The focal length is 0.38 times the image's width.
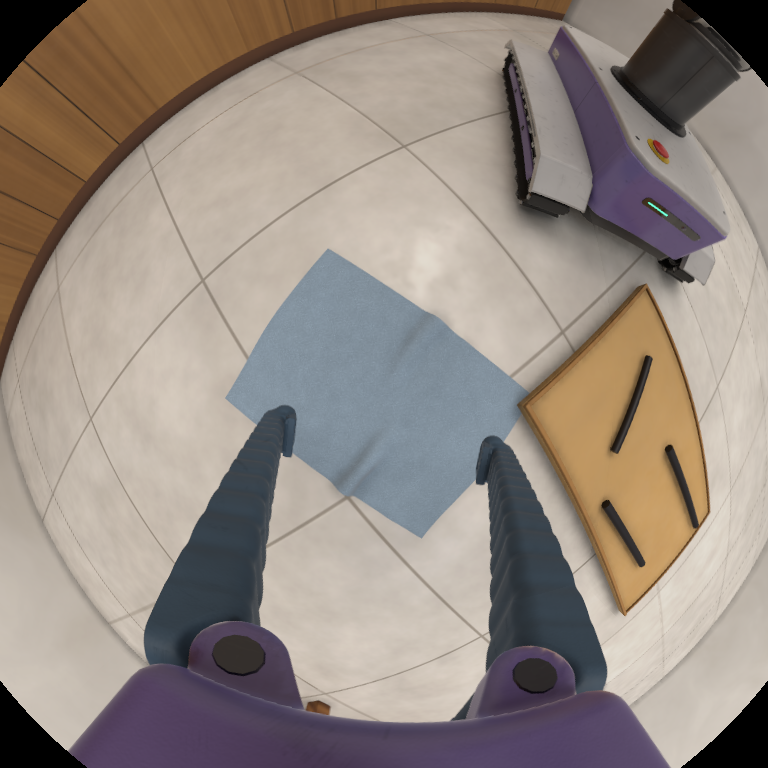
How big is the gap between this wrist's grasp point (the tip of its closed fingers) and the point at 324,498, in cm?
20.7

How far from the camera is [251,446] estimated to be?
0.162m

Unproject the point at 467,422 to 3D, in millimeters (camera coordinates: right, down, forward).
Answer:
(127, 59, 431)

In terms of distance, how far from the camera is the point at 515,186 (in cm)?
42.7

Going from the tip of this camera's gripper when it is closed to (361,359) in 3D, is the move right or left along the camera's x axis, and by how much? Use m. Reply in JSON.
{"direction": "left", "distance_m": 0.037}

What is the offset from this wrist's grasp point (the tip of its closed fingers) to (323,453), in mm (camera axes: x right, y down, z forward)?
(-96, 44, 135)

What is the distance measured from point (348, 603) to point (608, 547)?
53.4 cm

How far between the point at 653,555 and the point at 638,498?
0.769 ft

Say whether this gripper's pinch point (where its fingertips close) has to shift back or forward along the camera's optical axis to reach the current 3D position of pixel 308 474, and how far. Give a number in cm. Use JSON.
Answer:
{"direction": "forward", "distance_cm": 13.7}

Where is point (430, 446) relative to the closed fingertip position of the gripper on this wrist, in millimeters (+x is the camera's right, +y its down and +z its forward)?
(67, 33, 135)

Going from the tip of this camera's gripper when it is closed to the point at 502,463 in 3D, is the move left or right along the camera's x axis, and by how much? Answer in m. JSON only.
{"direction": "right", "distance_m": 0.088}

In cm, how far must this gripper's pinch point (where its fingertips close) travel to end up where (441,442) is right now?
16.1

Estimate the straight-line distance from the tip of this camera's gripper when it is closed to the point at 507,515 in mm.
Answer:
186

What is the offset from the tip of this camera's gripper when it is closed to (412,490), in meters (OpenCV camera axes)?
(0.041, 0.103, 0.136)

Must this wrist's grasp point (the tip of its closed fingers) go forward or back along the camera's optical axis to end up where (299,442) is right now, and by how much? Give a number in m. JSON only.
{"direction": "forward", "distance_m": 0.136}

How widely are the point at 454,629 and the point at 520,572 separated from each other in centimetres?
58.1

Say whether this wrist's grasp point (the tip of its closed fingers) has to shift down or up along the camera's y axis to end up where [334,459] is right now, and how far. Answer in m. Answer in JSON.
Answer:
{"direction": "down", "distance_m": 0.053}

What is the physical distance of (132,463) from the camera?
436 millimetres

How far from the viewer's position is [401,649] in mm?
438

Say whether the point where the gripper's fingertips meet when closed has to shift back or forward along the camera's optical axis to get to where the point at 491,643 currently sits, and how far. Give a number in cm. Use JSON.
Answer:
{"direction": "back", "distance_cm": 23.5}
